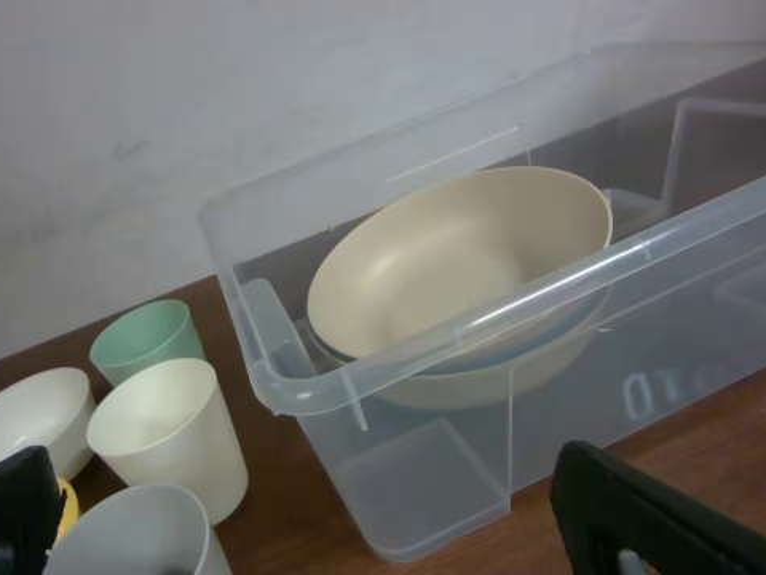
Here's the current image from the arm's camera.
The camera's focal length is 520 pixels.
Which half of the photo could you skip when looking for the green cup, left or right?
right
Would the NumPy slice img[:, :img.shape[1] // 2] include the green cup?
yes
